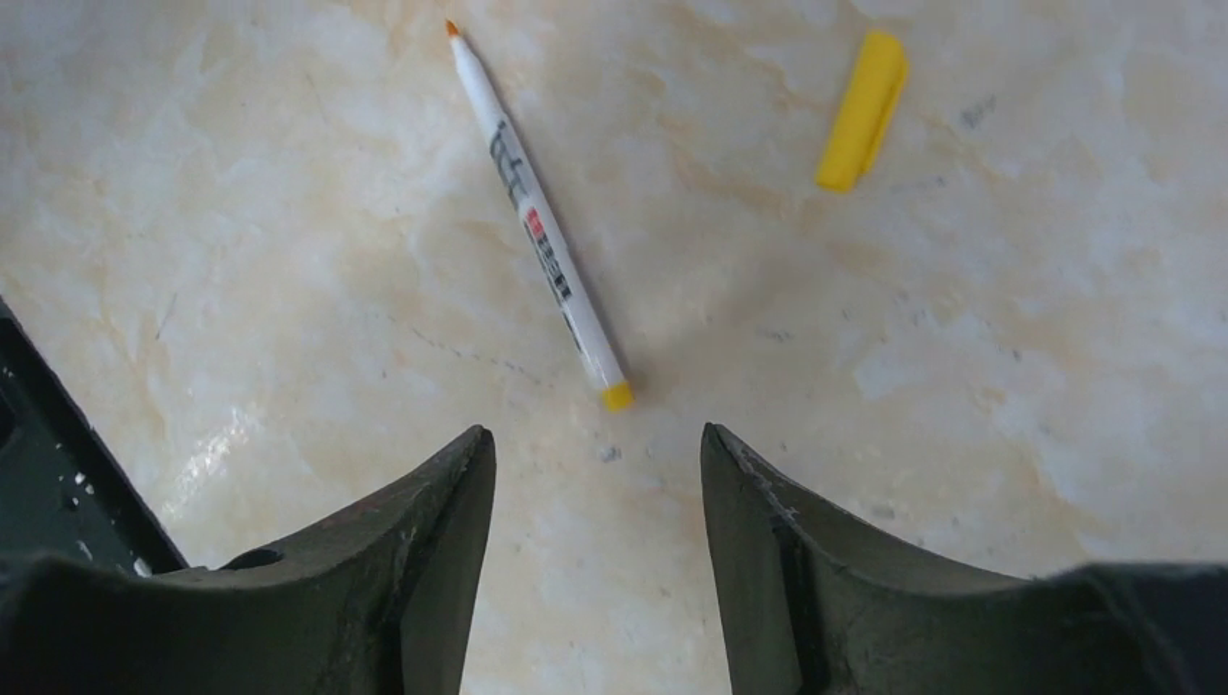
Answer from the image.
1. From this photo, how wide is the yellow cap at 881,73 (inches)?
Something like 0.6 inches.
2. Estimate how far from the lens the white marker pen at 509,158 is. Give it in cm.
About 19.4 centimeters.
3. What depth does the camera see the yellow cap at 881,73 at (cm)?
Close to 16.8 centimeters.
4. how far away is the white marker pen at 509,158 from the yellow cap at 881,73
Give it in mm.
I get 109 millimeters.
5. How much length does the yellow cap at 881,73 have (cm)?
Approximately 4.2 centimeters.
